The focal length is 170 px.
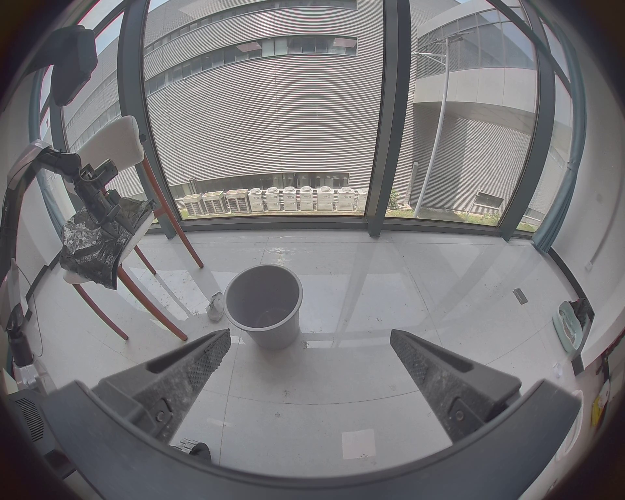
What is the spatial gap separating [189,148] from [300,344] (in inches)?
46.90

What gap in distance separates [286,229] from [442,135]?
3.763 ft

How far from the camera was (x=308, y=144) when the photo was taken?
827 mm

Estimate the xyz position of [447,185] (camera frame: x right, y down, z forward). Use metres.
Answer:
(0.926, -0.445, 0.917)

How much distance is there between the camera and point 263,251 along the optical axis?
93.1 centimetres

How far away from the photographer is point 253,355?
1.716 ft

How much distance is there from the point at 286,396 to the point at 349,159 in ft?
3.666

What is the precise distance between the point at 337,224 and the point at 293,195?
13.19 inches

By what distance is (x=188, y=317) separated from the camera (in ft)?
2.004

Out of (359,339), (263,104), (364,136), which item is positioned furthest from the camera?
(364,136)

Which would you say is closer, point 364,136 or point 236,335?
point 236,335

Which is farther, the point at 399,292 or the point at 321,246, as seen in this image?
the point at 321,246

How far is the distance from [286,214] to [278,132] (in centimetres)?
51.5

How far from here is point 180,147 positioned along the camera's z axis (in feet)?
2.513

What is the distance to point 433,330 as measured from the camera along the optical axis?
566mm

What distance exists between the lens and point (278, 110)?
0.703 m

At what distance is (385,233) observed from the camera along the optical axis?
1066 mm

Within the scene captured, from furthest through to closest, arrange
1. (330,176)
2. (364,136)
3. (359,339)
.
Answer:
(330,176), (364,136), (359,339)

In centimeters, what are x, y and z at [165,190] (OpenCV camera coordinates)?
(-100.0, -40.8, 89.5)

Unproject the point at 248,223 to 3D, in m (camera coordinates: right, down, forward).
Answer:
(-0.417, -0.180, 1.071)

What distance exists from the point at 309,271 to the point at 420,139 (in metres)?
0.970

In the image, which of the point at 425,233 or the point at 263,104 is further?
the point at 425,233

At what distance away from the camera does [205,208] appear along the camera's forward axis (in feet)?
3.478
